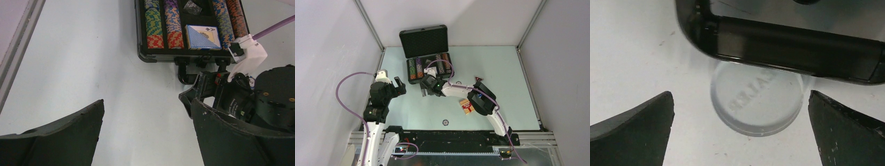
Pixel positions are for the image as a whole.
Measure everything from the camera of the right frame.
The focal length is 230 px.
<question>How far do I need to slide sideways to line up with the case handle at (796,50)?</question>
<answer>right by 3.1 cm</answer>
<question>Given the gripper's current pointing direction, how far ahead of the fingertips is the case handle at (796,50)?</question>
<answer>approximately 0.9 cm</answer>
